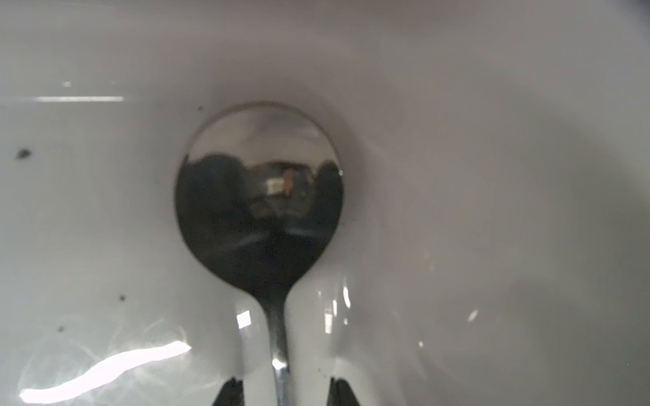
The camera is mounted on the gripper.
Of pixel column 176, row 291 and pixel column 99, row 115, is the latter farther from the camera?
nope
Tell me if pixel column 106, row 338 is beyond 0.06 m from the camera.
yep
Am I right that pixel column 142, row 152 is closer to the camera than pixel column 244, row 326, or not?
yep
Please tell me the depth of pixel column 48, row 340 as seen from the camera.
The depth of pixel column 48, row 340 is 0.083 m.
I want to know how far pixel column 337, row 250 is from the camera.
The camera depth at pixel column 337, row 250 is 0.100 m.
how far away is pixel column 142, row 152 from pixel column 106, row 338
The direct distance between pixel column 106, row 338 and pixel column 142, row 152 works out to 0.046 m.
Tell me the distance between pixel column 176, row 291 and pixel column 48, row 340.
Pixel column 48, row 340 lies at a distance from pixel column 176, row 291 of about 0.031 m.
